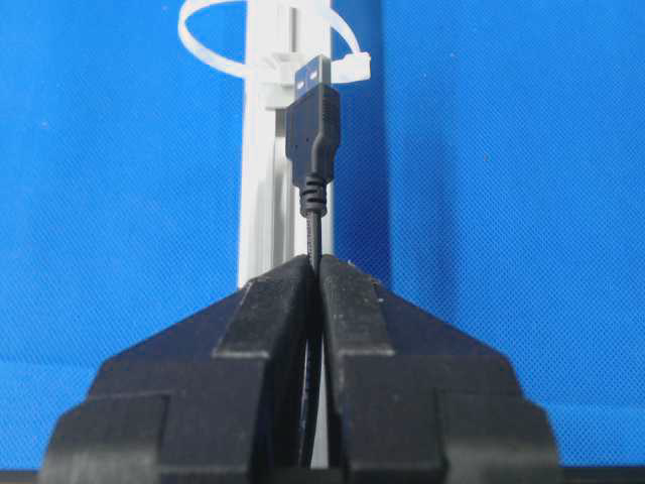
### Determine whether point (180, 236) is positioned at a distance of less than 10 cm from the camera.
No.

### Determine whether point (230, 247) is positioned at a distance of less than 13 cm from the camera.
No.

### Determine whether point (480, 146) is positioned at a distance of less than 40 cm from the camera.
Yes.

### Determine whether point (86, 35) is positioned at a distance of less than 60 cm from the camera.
Yes.

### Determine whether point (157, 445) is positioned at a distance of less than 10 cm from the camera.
Yes.

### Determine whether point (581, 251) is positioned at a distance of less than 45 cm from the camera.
Yes.

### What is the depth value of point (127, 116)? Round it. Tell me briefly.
That's 24 cm.

